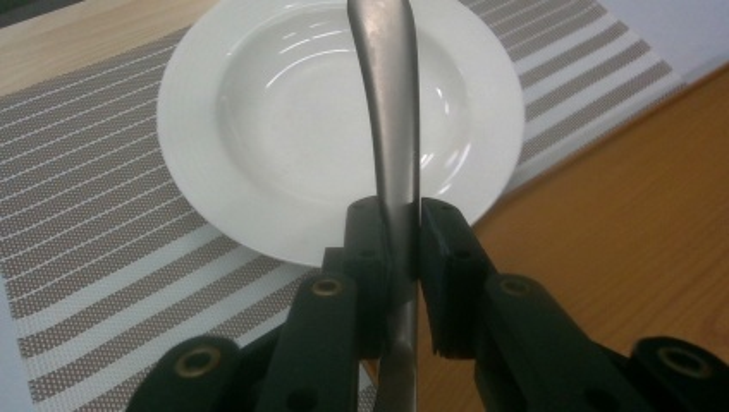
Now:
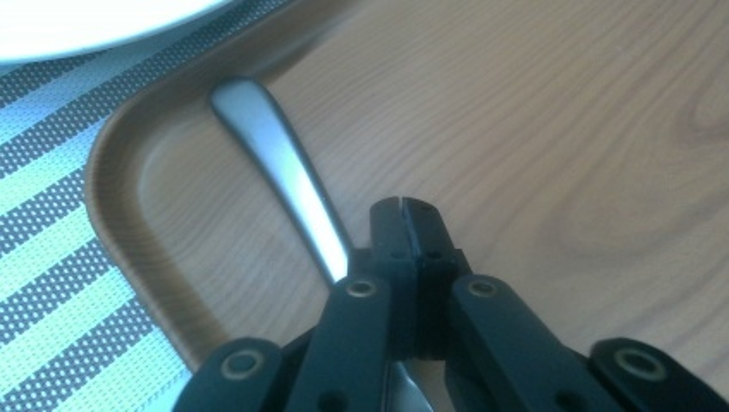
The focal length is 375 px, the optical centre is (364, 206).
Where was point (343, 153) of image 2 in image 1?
hidden
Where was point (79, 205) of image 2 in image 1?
hidden
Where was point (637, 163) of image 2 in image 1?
hidden
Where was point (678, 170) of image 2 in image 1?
hidden
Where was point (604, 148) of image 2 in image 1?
hidden
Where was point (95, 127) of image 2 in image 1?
hidden
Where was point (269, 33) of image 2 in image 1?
hidden
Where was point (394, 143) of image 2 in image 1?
hidden
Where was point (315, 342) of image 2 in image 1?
on the gripper
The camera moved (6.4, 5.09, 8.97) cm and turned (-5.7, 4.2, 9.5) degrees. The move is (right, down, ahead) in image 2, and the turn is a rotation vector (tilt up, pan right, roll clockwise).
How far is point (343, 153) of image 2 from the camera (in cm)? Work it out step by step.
Match in image 1: hidden, so can't triangulate
Depth by eye ~ 12.3 cm
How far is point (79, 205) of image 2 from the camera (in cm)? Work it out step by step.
Match in image 1: hidden, so can't triangulate
Depth by eye ~ 11.5 cm
